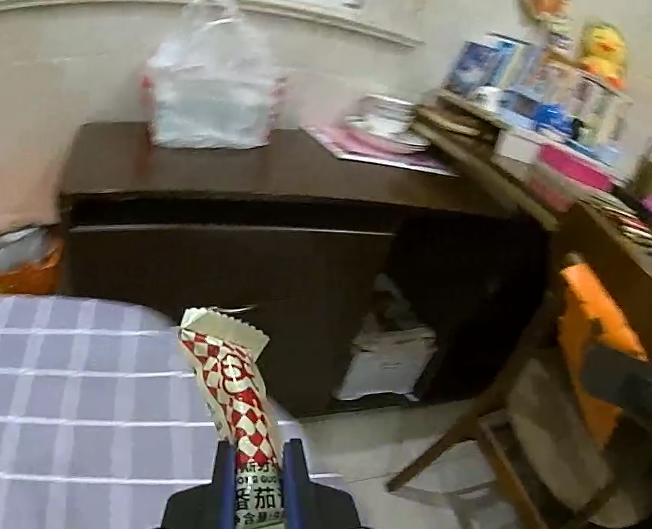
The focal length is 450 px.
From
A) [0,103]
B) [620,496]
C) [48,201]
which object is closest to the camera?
[620,496]

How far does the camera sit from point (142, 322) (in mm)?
298

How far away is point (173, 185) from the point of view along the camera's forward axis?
0.66m

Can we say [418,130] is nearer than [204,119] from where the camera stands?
No

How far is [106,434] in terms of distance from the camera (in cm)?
21.3

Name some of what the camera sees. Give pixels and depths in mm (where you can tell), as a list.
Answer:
- wooden chair (519,461)
- red-and-white checked snack wrapper (234,391): 122 mm
- white plastic bag (211,82): 757 mm
- dark wooden cabinet (252,250): 733 mm
- purple checked tablecloth (20,438): 191 mm

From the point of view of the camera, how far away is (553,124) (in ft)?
3.35

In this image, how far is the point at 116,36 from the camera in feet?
2.67

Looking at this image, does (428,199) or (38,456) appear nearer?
(38,456)

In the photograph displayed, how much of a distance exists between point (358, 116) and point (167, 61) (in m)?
0.55

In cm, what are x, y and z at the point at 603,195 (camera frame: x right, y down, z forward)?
(70.0, -20.2, 96.3)

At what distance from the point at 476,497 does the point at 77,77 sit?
1438 millimetres

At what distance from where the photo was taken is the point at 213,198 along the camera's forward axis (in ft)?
2.29

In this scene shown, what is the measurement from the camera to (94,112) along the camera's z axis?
88.5 cm

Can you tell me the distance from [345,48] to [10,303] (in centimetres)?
99.9

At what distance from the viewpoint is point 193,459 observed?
21.7 cm

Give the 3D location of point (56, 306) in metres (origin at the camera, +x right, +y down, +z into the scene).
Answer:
(-0.197, 0.025, 0.285)

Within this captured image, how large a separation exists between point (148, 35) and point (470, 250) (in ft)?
2.96
